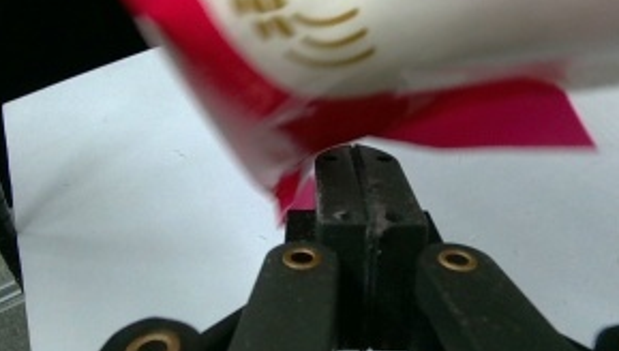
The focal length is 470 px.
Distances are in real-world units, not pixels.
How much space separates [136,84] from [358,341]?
32.8 centimetres

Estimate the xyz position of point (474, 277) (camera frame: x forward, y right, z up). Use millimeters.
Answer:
(67, 23, -14)

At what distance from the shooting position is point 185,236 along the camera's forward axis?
0.750 feet

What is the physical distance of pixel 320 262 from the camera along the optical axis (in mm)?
71

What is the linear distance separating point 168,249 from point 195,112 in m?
0.118

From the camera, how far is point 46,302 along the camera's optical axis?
215 millimetres

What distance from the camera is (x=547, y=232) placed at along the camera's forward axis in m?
0.196

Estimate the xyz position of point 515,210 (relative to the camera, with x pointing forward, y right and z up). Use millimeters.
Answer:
(206, 90, -15)

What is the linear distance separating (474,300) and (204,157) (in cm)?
22.8

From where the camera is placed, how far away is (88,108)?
1.124 feet

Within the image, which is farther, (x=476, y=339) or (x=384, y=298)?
(x=384, y=298)

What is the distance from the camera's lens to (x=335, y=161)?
0.353 feet

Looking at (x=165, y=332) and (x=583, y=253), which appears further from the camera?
(x=583, y=253)

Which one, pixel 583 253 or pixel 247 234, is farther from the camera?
pixel 247 234

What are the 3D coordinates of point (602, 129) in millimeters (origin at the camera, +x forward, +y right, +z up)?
(242, 153, 24)

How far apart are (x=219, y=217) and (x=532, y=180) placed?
151 mm

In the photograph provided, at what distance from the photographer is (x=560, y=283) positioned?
0.178m

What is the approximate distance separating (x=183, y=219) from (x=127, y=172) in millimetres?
63

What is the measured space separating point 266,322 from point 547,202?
0.185 meters

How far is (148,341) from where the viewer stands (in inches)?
2.33

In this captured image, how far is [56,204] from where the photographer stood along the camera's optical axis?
0.871 feet

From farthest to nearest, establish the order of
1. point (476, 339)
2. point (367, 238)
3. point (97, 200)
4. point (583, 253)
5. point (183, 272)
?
point (97, 200) → point (183, 272) → point (583, 253) → point (367, 238) → point (476, 339)

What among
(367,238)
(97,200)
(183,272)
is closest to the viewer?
(367,238)
